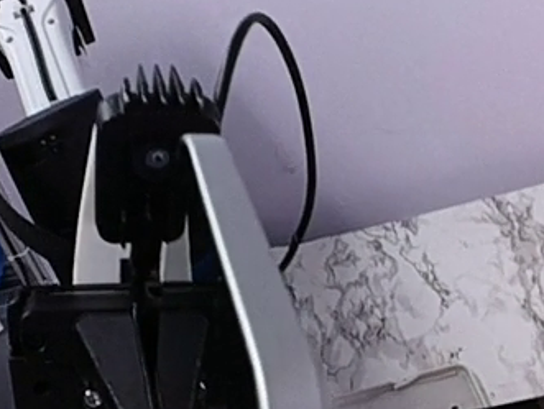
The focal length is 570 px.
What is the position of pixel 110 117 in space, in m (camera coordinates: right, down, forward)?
(-0.045, -0.025, 0.154)

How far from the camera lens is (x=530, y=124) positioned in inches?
28.39

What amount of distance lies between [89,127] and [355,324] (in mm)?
399

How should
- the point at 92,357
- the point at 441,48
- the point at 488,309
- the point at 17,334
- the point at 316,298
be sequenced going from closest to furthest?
the point at 92,357, the point at 17,334, the point at 488,309, the point at 316,298, the point at 441,48

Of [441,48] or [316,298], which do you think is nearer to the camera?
[316,298]

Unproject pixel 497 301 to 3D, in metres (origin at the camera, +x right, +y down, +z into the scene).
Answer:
(0.228, 0.096, 0.537)

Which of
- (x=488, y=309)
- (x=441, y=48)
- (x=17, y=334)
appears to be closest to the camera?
(x=17, y=334)

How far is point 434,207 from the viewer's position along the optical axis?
77.3 centimetres

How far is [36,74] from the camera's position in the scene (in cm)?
37.2

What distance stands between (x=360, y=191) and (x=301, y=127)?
12.4 centimetres

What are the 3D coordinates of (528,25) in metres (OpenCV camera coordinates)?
(0.330, -0.234, 0.659)

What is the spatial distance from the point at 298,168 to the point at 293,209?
59 mm

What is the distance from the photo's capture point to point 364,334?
1.807ft

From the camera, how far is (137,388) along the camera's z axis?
154 millimetres

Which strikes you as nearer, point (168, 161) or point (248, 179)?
point (168, 161)

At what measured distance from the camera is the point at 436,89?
69.5 cm

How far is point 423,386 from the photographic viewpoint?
18.35 inches

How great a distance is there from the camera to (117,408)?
148 millimetres

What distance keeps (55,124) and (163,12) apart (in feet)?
1.466

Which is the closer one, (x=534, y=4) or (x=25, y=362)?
(x=25, y=362)

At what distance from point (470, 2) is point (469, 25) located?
2.9 cm

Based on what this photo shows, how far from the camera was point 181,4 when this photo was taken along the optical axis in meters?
0.631

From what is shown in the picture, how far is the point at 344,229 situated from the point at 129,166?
634mm
